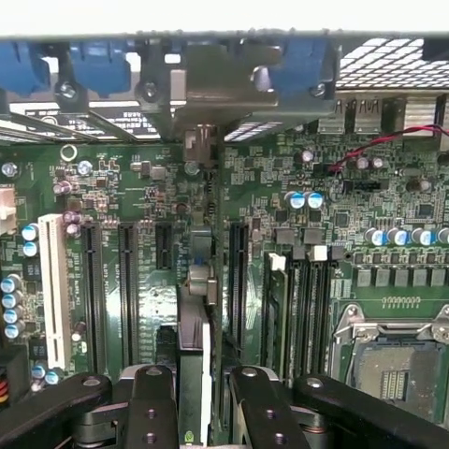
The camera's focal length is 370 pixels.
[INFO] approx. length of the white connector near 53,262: 8.6cm
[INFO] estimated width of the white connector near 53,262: 1.3cm
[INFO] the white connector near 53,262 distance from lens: 19.7cm
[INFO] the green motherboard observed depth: 20.7cm
